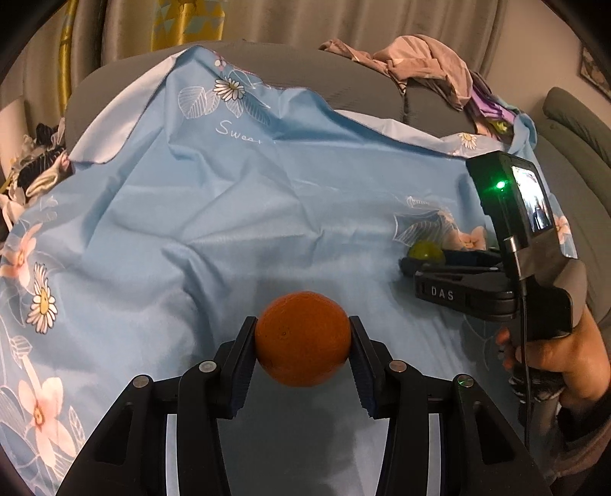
From the camera's view, a person staring at the orange fruit located at 302,334 hears 'look at the yellow-green fruit located at 425,250'. Which way do they turn, right or left? Format: JSON Answer: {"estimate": "right"}
Which way could the orange fruit located at 302,334 slide in the image and risk hitting the yellow-green fruit located at 425,250, right or left? Format: JSON Answer: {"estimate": "right"}
